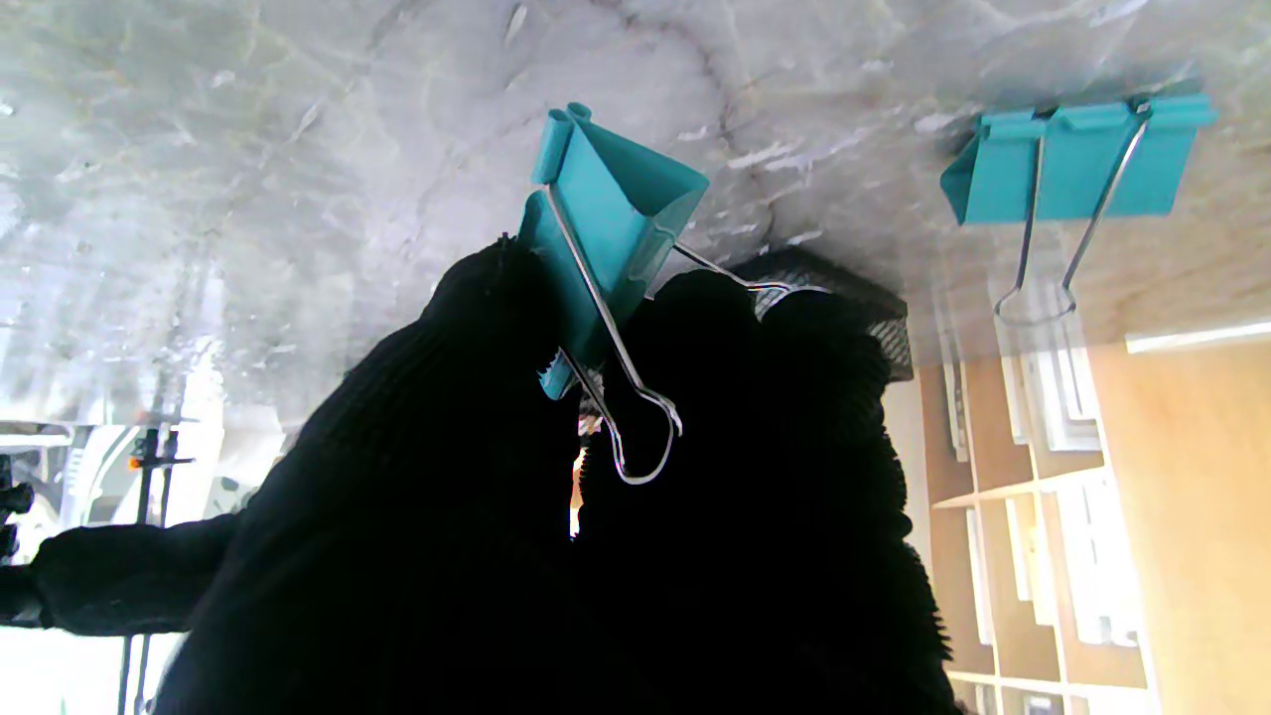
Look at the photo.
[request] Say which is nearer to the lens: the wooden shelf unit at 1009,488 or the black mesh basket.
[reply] black mesh basket
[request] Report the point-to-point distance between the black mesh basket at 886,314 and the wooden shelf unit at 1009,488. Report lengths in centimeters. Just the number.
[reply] 22.4
